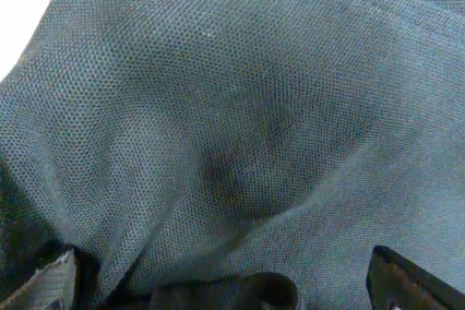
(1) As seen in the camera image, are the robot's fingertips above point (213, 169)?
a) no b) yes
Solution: a) no
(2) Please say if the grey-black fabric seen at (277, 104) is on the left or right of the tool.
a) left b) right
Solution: b) right
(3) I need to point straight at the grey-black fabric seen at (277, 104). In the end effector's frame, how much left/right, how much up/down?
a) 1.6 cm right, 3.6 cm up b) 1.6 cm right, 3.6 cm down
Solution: a) 1.6 cm right, 3.6 cm up
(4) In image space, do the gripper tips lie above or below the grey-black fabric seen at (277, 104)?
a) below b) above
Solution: a) below
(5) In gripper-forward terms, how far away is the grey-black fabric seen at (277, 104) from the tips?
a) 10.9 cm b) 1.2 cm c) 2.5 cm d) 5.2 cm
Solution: c) 2.5 cm
